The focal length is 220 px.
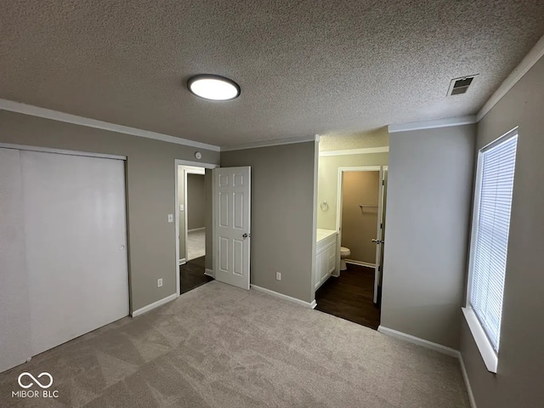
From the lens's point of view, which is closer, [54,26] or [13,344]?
[54,26]

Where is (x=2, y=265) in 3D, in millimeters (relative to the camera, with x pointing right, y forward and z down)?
(-2368, 1958, 541)

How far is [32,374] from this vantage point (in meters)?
1.95

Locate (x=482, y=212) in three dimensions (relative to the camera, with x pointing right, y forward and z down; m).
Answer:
(1.86, 1.97, 0.08)

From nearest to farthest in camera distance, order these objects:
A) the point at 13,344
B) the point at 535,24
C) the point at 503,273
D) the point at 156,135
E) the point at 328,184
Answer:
the point at 535,24
the point at 503,273
the point at 13,344
the point at 156,135
the point at 328,184

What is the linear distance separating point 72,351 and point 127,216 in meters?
1.45

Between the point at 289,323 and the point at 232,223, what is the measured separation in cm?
178

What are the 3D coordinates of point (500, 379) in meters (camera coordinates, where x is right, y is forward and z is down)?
(1.33, 1.30, 1.02)

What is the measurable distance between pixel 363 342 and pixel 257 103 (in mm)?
2682

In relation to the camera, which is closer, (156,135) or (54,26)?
(54,26)

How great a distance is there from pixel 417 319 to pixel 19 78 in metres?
4.00

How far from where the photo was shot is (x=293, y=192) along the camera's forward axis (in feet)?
10.7

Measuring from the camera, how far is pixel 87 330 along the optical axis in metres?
2.54

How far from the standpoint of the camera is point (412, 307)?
2453 millimetres

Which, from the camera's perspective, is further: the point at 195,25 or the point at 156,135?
the point at 156,135

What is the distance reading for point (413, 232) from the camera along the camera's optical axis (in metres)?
2.43

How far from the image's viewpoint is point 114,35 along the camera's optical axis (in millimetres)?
1060

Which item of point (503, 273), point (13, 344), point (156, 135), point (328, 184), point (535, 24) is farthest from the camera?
point (328, 184)

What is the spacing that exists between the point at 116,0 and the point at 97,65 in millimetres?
620

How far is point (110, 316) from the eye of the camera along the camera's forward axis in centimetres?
273

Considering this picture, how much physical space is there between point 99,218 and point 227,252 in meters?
1.91

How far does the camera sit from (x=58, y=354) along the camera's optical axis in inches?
86.2

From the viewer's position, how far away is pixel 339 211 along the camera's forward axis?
4344 millimetres
